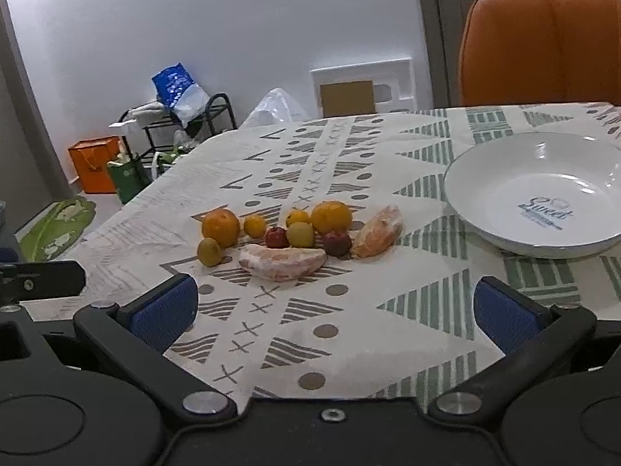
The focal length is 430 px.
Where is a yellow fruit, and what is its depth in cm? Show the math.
Location: (328, 217)
Endpoints: (311, 219), (351, 213)
Size in the image = √((351 - 311)² + (219 - 213)²) = 40 px
True size ≈ 3.8 cm
Depth = focal length · true size / size in the image = 430 · 3.8 / 40 = 40.9 cm
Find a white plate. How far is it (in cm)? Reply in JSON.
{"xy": [538, 193], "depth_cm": 40.4}
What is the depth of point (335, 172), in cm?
53.4
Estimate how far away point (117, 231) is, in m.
0.51
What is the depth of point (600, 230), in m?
0.33
